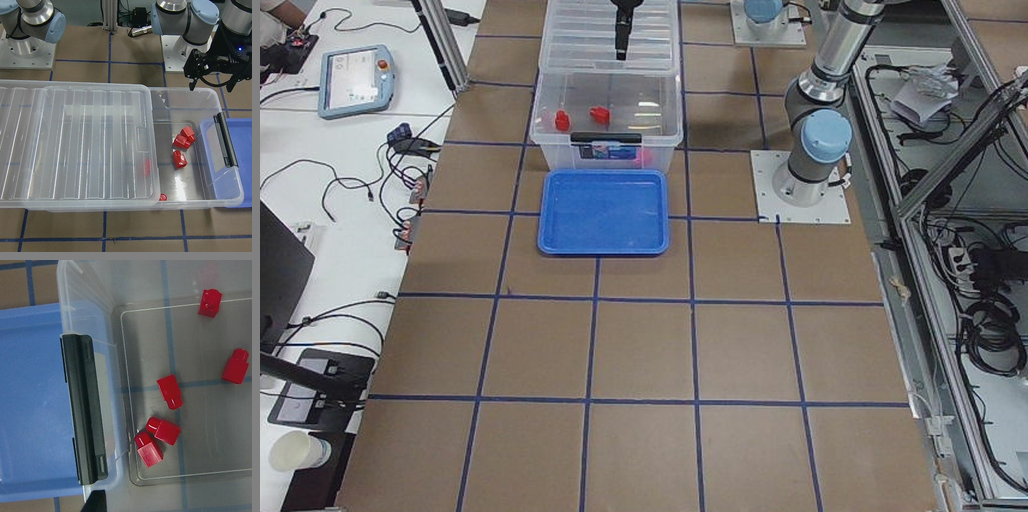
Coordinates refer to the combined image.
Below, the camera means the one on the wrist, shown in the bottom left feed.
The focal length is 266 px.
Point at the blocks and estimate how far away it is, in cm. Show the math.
Location: (169, 391)
Opposite edges: (165, 376), (177, 408)
Size in the image = sqrt((177 - 165)**2 + (408 - 376)**2) = 34 px
True size ~ 5.8 cm
Distance from the camera = focal length * true size / size in the image = 266 * 5.8 / 34 = 45.4 cm
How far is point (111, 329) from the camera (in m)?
0.467
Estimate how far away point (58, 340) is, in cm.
47.4
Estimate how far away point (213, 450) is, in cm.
48.4
